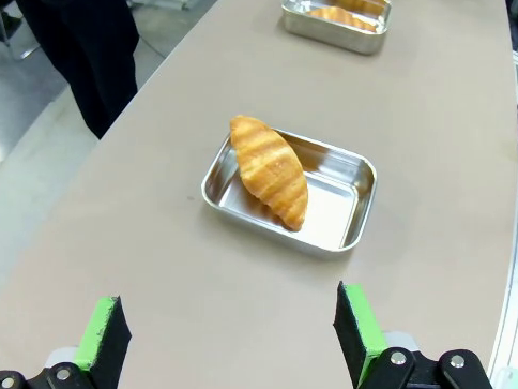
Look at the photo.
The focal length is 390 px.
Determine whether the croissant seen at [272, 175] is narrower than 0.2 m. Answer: Yes.
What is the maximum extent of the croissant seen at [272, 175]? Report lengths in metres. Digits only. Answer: 0.123
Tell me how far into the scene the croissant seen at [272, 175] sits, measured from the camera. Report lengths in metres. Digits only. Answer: 0.424
